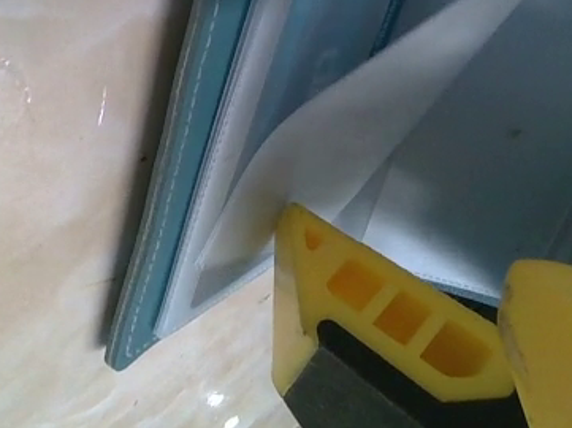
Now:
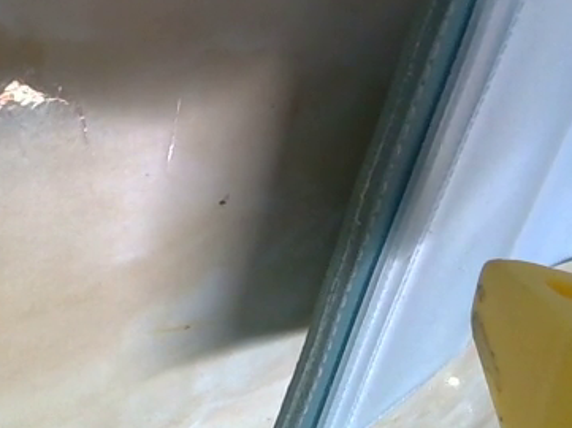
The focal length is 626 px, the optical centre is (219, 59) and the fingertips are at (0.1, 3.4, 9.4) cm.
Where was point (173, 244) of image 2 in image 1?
[103, 201]
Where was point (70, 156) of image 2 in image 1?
[15, 126]
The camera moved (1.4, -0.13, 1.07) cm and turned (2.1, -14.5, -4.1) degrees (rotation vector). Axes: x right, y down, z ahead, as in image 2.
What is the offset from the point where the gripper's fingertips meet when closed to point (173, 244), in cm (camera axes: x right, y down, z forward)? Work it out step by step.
Match in image 1: (103, 201)
Lens distortion: small
Without the rotation = (103, 201) rotated by (-2.1, 14.5, 4.1) degrees = (252, 220)
Shift in x = 252 - 173 = 79 px
Pixels from centre = 252 - 219 = 33 px
Depth = (focal length * move right - pixels from centre * move ahead) / shift = (626 * 1.4 - 33 * 1.07) / 79 = (876.4 - 35.31) / 79 = 841.09 / 79 = 10.6 cm
Right of the camera = (x - centre x) * depth / focal length = (173 - 219) * 10.6 / 626 = -0.8 cm
Down from the camera = (y - centre y) * depth / focal length = (244 - 59) * 10.6 / 626 = 3.1 cm
From the fingertips = (right, down, depth) - fingertips = (-0.8, 3.1, 10.6) - (0.1, 3.4, 9.4) = (-0.9, -0.3, 1.2) cm
Between the fingers? maybe
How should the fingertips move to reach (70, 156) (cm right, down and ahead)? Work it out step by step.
Match in image 1: (15, 126)
Lens distortion: small
Without the rotation = (15, 126) rotated by (-2.1, 14.5, 4.1) degrees = (175, 137)
Shift in x = 175 - 70 = 105 px
Pixels from centre = 175 - 219 = -44 px
Depth = (focal length * move right - pixels from centre * move ahead) / shift = (626 * 1.4 - (-44) * 1.07) / 105 = (876.4 - (-47.08)) / 105 = 923.48 / 105 = 8.8 cm
Right of the camera = (x - centre x) * depth / focal length = (70 - 219) * 8.8 / 626 = -2.1 cm
Down from the camera = (y - centre y) * depth / focal length = (156 - 59) * 8.8 / 626 = 1.4 cm
From the fingertips = (right, down, depth) - fingertips = (-2.1, 1.4, 8.8) - (0.1, 3.4, 9.4) = (-2.2, -2.0, -0.6) cm
Between the fingers? no
